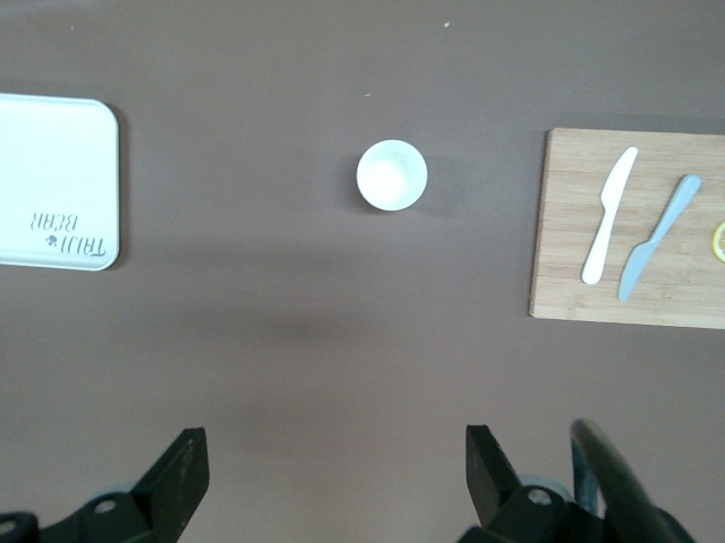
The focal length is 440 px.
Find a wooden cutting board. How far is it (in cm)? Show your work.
Location: (677, 291)
Edge pixels: (627, 323), (637, 132)
Apparent span = sqrt((637 - 627)^2 + (323 - 132)^2) = 191 px
Actual span ≈ 23.8 cm
Distance from the camera = focal length * actual span / apparent span = 440 * 23.8 / 191 = 54.8 cm
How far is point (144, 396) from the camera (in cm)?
61.5
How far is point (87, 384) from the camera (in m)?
0.617
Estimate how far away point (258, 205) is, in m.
0.571
